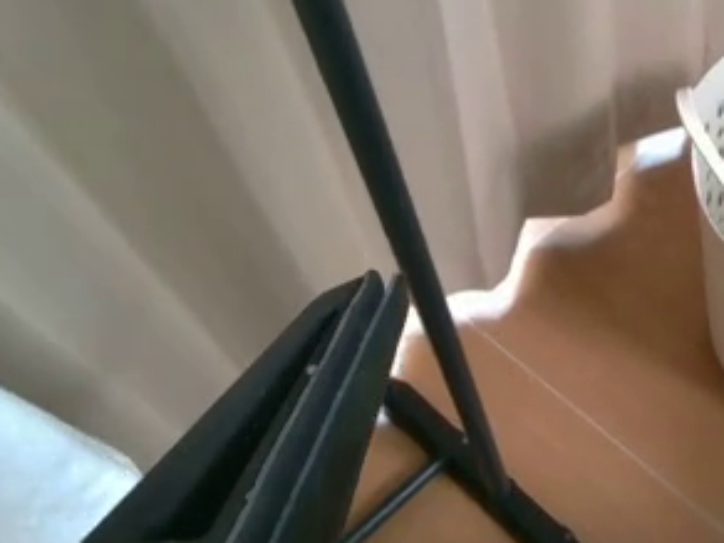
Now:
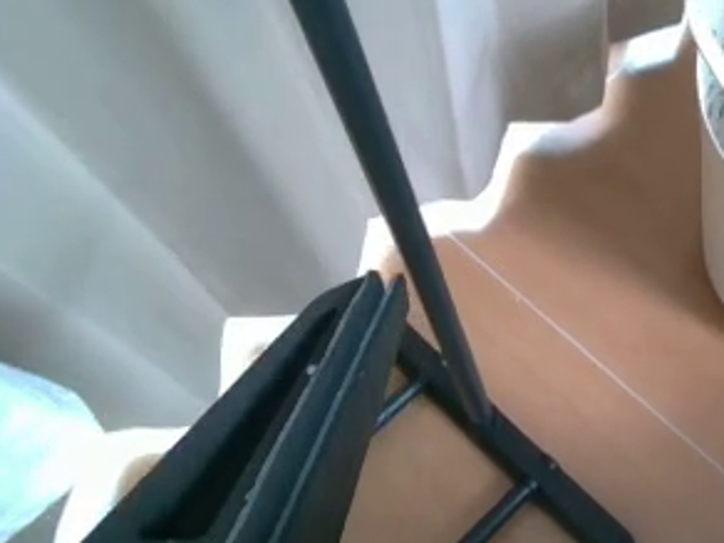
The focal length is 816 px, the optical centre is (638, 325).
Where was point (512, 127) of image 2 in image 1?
[528, 223]
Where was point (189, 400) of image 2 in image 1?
hidden
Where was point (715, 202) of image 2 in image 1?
[715, 278]
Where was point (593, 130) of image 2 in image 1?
[605, 224]
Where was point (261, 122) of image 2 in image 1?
[299, 216]
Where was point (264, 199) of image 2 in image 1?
[299, 287]
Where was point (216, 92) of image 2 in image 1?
[261, 189]
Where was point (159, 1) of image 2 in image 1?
[216, 110]
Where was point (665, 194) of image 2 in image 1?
[673, 280]
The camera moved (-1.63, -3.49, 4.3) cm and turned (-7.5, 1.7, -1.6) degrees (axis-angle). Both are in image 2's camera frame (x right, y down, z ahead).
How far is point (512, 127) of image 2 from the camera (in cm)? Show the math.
Same point in image 1: (528, 223)
Lens distortion: small
With the camera's turn undone = (528, 223) rotated by (7.5, -1.7, 1.6) degrees = (505, 108)
Parallax in y = 108 - 127 = -19 px
Pixels from centre = 108 - 325 = -217 px
Depth = (focal length * move down - pixels from centre * move ahead) / parallax = (816 * (-3.49) - (-217) * 4.3) / (-19) = (-2847.84 - (-933.1)) / (-19) = -1914.74 / (-19) = 100.8 cm
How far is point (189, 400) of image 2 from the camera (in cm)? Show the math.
Same point in image 1: hidden, so can't triangulate
Estimated depth: about 79.2 cm
